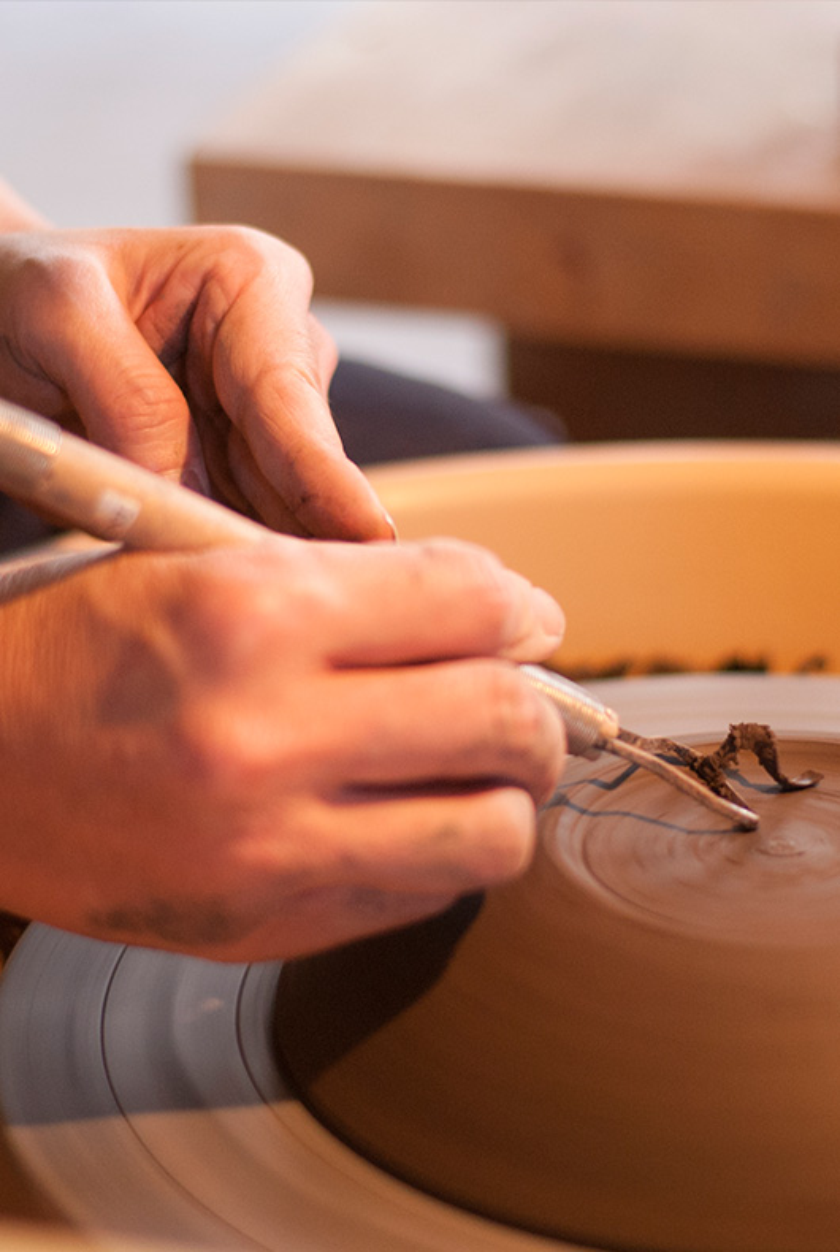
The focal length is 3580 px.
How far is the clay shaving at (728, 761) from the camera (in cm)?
57.5
